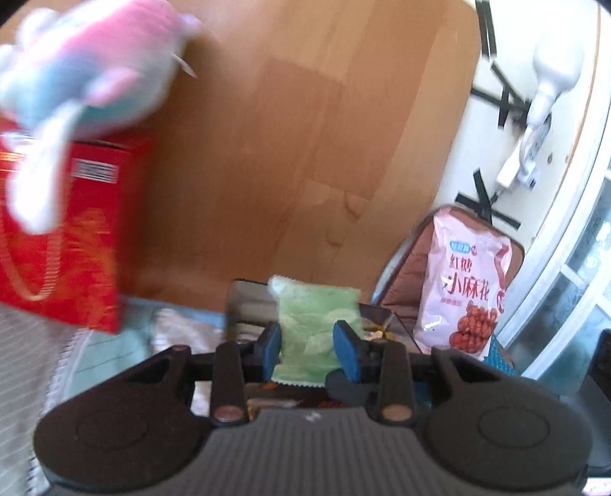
Prompt: How far does the camera sit from point [218, 318] in centimeters? Roughly is fine. Number only.
Response: 34

Prompt: How far does the camera sit from point [256, 99] in centimeters? Roughly is fine. Number only.
Response: 26

Prompt: How far does the camera sit from point [228, 37] in centimeters? Roughly is fine. Number only.
Response: 22

Prompt: How far does the camera sit from point [74, 321] in centimeters? Roughly is fine. Number only.
Response: 22

Prompt: How far does the camera sit from point [535, 301] in centimeters? Roughly is fine. Number only.
Response: 55

Prompt: How far does the camera sit from point [473, 253] in centimeters? Roughly is fine. Number only.
Response: 38

Prompt: Distance between point [473, 253] and point [256, 99] please
(Unit: centimeters) Roughly is fine. Number only.
Response: 36

Prompt: How far does the camera sit from point [248, 468] in centimeters? Roughly is fine. Number only.
Response: 4

